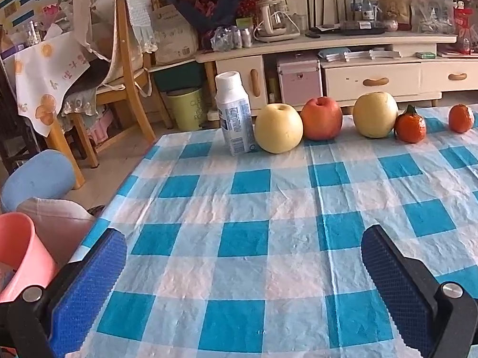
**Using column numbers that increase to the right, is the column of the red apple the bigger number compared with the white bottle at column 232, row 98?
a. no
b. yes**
b

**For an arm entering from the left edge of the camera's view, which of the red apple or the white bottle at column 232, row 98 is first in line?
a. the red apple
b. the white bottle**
b

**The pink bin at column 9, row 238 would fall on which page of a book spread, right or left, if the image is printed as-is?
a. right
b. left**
b

